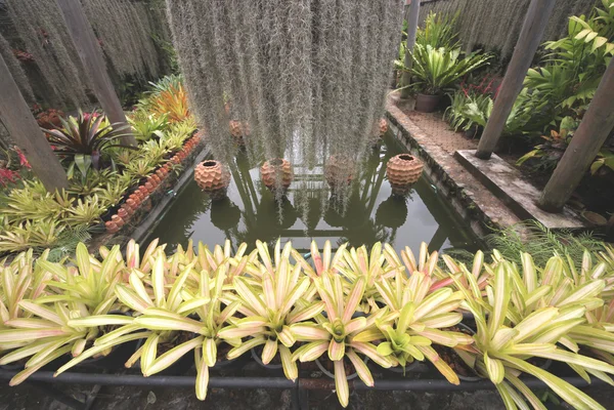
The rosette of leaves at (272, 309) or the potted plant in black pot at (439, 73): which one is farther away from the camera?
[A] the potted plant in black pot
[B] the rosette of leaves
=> [A] the potted plant in black pot
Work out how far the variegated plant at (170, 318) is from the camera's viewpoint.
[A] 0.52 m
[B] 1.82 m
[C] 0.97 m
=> [C] 0.97 m
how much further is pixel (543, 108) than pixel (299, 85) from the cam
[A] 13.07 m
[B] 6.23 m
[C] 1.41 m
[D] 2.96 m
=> [C] 1.41 m
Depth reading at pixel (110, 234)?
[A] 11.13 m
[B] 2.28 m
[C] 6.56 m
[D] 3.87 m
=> [B] 2.28 m
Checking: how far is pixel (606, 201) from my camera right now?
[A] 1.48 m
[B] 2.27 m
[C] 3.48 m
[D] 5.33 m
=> [B] 2.27 m
